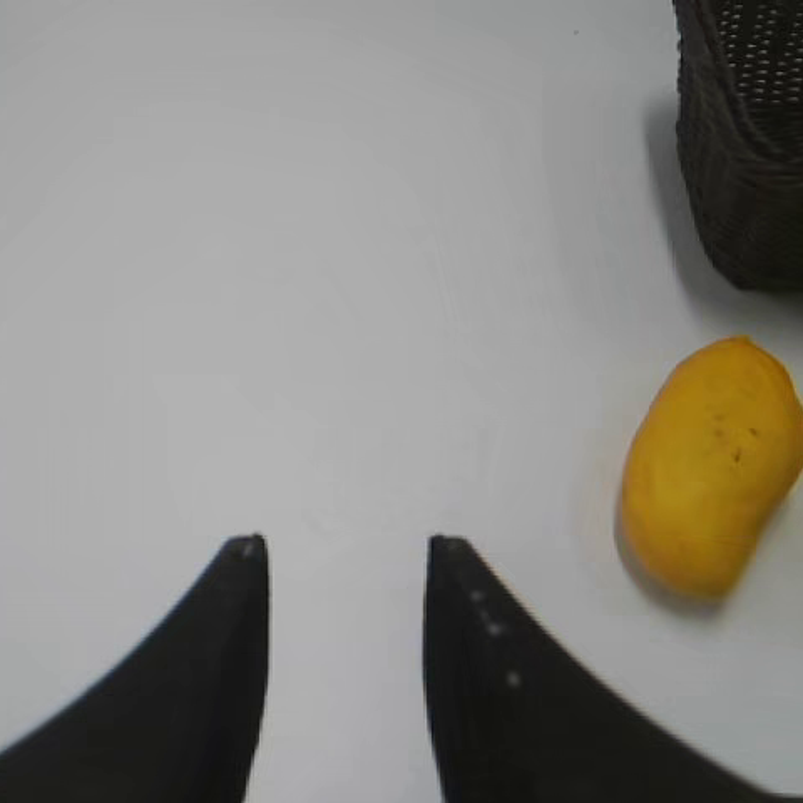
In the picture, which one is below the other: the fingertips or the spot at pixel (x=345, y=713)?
the spot at pixel (x=345, y=713)

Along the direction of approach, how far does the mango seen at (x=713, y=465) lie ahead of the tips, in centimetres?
around 19.1 cm

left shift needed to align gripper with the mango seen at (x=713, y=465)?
no

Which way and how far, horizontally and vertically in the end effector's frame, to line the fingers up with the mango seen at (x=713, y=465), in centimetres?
14.7 cm to the right, 7.4 cm down

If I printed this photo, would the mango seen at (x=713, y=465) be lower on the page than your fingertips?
no

